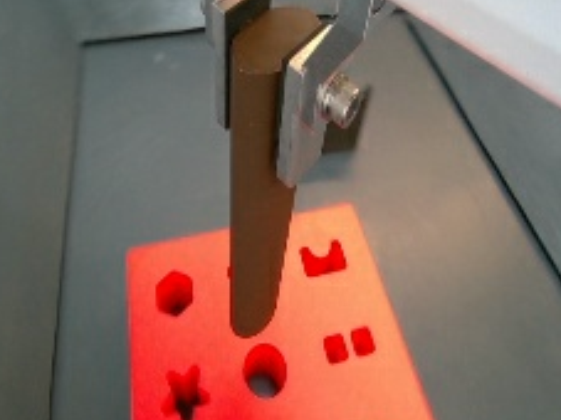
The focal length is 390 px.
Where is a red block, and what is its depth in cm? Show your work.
Pixel: (416, 386)
Edges: (132, 373), (411, 364)
Apparent size = sqrt((411 - 132)^2 + (373 - 364)^2) = 279 px
Real size ≈ 22.8 cm
Depth = focal length * real size / apparent size = 390 * 22.8 / 279 = 31.9 cm
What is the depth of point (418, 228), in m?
0.445
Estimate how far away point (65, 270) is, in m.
0.408
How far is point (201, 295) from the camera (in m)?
0.344
